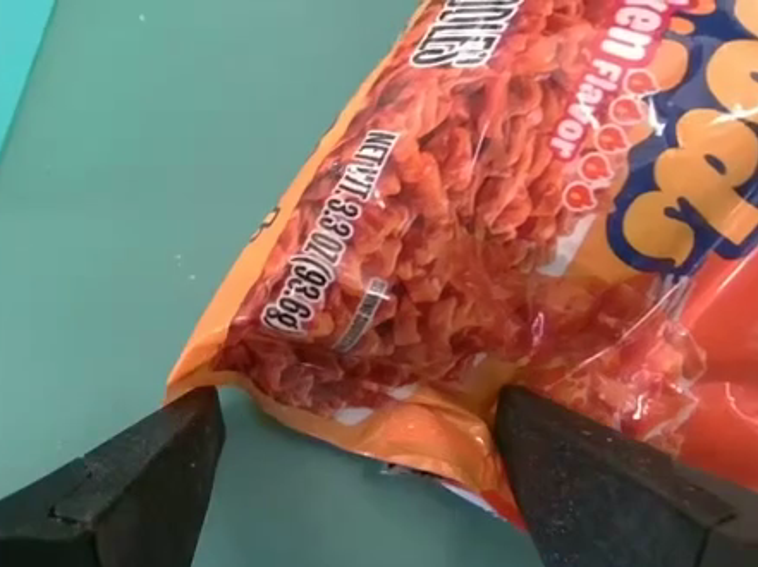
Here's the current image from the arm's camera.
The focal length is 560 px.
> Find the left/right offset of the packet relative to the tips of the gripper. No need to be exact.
right by 0.03 m
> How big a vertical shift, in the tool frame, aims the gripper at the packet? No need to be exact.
up by 0.04 m
